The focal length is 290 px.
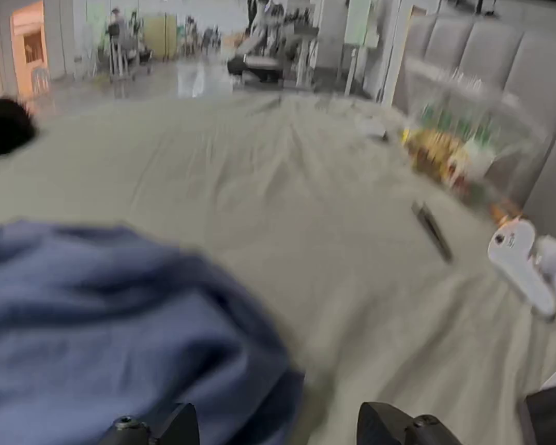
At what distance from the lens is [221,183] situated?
37.8 cm

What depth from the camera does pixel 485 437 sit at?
133 mm

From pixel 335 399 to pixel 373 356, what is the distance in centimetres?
4.7

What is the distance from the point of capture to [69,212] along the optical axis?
316 mm

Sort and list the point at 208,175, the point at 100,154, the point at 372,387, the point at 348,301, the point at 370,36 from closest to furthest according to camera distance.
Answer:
the point at 372,387, the point at 348,301, the point at 208,175, the point at 100,154, the point at 370,36

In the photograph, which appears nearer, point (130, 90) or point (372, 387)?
point (372, 387)

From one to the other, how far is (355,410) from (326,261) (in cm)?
14.2

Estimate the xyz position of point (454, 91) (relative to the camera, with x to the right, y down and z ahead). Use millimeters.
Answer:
(233, -189, 332)

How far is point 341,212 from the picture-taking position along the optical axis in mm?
344

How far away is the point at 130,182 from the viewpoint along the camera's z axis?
37.6 cm

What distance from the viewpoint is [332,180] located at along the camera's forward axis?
16.11 inches

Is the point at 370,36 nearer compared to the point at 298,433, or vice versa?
the point at 298,433

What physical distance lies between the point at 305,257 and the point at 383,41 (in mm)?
3717

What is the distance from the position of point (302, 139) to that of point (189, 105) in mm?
366

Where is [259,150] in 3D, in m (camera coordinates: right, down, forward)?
(-0.030, -0.118, 0.477)

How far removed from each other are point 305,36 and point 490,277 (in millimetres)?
4021

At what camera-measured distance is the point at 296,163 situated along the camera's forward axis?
0.445 metres

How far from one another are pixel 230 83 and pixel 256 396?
323.0 cm

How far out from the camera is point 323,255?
0.279 meters

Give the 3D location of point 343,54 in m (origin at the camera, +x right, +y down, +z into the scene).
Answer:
(1.042, -2.831, 4.365)

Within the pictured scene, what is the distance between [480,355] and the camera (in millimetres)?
192

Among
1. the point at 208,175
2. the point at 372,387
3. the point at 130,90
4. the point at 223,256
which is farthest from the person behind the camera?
the point at 130,90

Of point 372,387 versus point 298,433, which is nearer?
point 298,433
